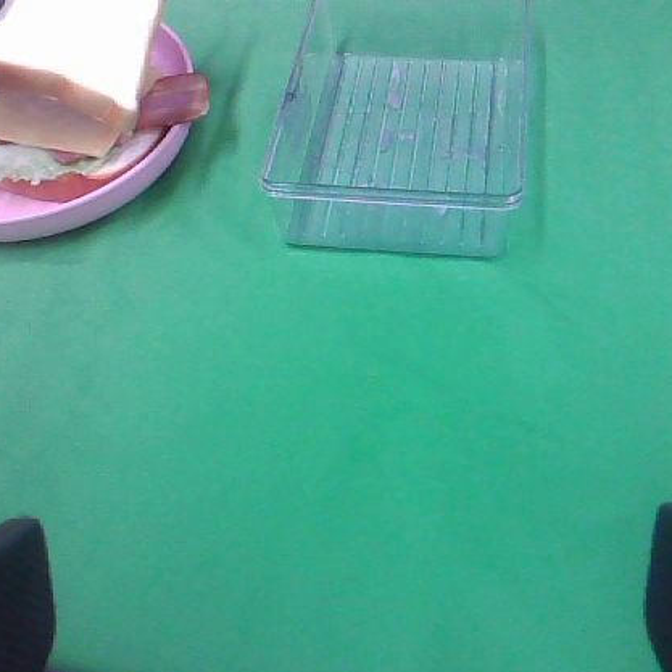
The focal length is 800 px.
1. the sandwich relative to the jaws, all three axes please
Left 14.0 centimeters, up 4.3 centimeters, forward 36.1 centimeters.
